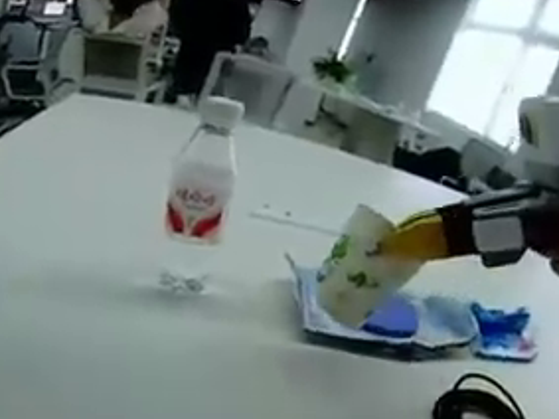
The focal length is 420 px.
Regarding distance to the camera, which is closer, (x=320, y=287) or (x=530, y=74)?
(x=320, y=287)

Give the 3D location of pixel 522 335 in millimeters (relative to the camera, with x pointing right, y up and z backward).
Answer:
(340, -157, -492)

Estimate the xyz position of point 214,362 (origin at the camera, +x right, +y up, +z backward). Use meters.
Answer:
(-0.051, -0.117, -0.305)

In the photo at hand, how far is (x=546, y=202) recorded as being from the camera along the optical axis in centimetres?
22.5

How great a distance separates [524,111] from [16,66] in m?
3.102

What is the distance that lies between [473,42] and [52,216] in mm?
4610

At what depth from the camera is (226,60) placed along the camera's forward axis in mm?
1897

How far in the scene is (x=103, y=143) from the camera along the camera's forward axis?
2.292ft

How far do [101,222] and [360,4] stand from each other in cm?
655.7

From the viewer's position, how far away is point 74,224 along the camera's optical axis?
16.97 inches

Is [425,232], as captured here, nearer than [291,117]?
Yes

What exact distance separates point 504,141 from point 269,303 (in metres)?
3.613

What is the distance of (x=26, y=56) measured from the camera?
2548 millimetres

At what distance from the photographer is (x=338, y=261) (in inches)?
11.96

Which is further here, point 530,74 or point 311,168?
point 530,74

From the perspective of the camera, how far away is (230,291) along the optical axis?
0.402 meters

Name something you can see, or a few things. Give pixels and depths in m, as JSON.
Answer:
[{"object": "table", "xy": [16, 342], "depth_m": 0.257}]

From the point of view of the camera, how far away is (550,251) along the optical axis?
0.793 ft
